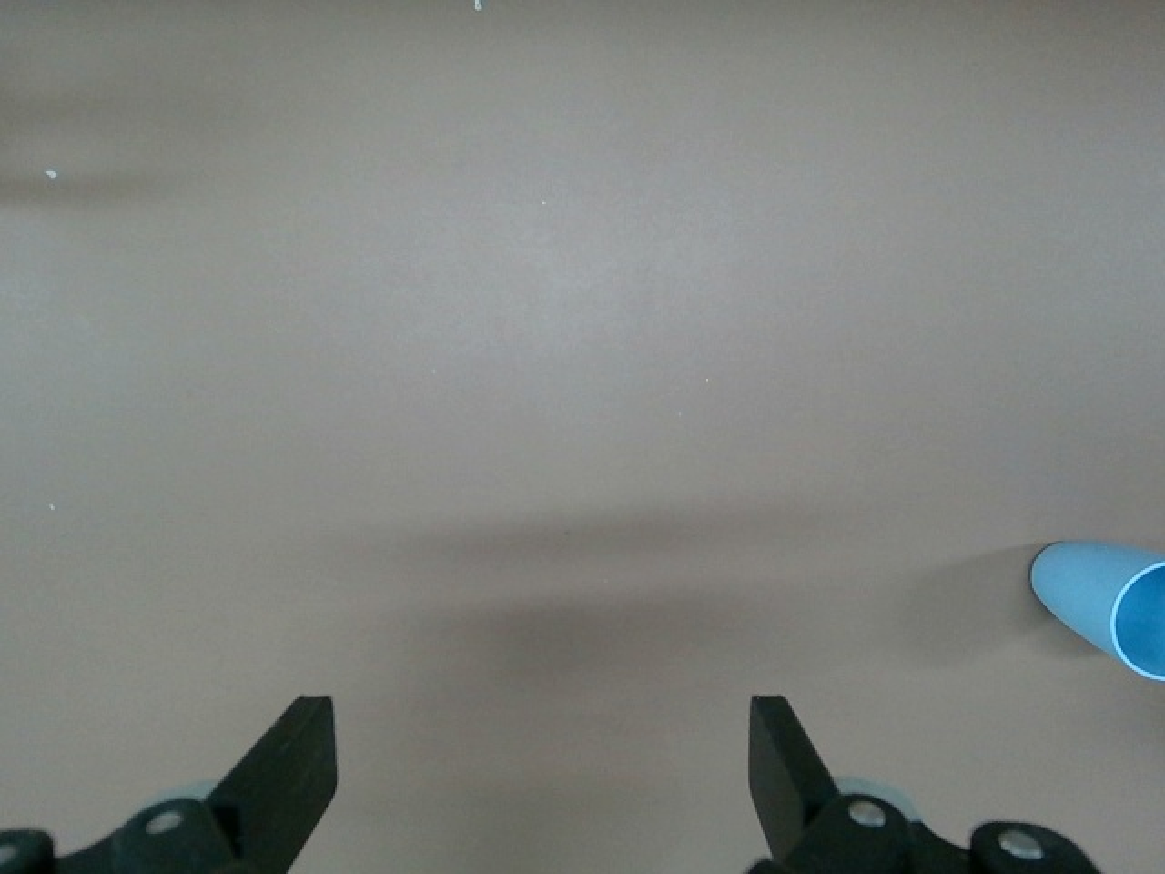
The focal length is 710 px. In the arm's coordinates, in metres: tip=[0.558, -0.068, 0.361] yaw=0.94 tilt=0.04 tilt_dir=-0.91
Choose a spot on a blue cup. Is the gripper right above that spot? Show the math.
Blue cup: at (1102, 590)
Going straight down, the gripper lands at: (579, 468)
Gap right in the picture ≈ 0.338 m
Gap up in the picture ≈ -0.074 m
Picture right, in the arm's axes = (cos(yaw), sin(yaw)) = (cos(0.94), sin(0.94)) = (0.590, 0.808)
Picture up, in the arm's axes = (-sin(yaw), cos(yaw)) = (-0.808, 0.590)
Move = gap right * picture right + gap up * picture up = 0.338 * (0.590, 0.808) + (-0.074) * (-0.808, 0.590) = (0.259, 0.229) m
Target = tip + move = (0.558, -0.068) + (0.259, 0.229) = (0.817, 0.161) m
Distance to move = sqrt(0.259^2 + 0.229^2) = 0.346 m
Lined up (within 0.02 m)? 0.346 >= 0.02, so no
